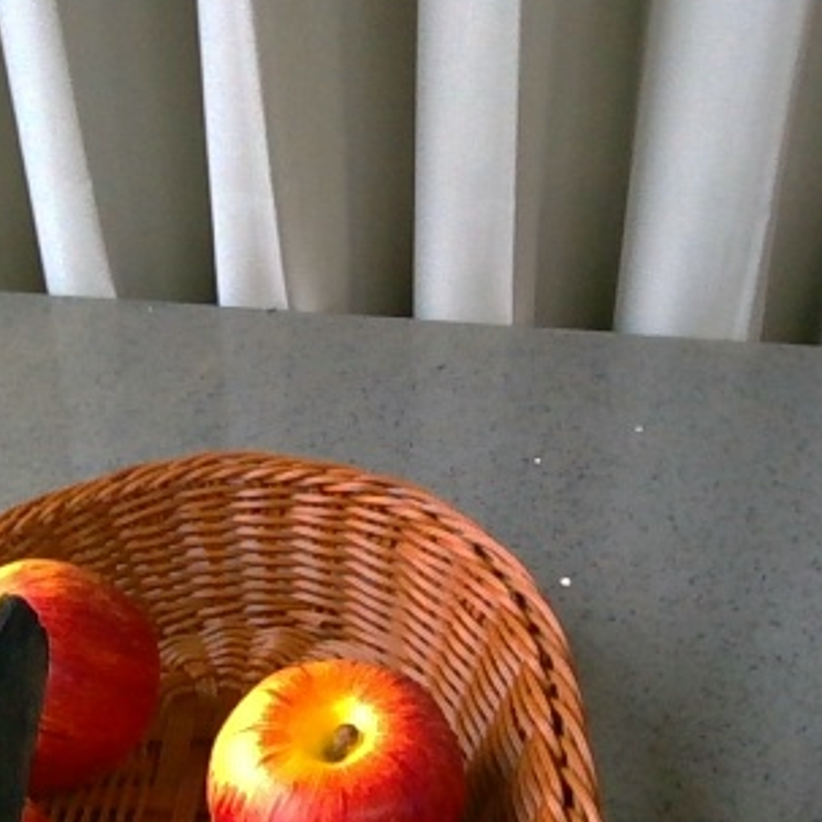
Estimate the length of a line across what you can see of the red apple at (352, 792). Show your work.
Actual size ≈ 7.1 cm
Edges: (207, 792), (465, 792)
Size in the image = 465 - 207 = 258 px
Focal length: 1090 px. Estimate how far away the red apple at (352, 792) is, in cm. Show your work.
Depth = focal length · actual size / size in the image = 1090 · 7.1 / 258 = 30.0 cm
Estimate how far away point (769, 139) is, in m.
0.597
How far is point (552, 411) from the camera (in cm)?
60.5
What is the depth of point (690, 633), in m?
0.452
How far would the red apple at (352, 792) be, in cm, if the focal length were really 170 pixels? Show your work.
Depth = focal length · actual size / size in the image = 170 · 7.1 / 258 = 4.7 cm
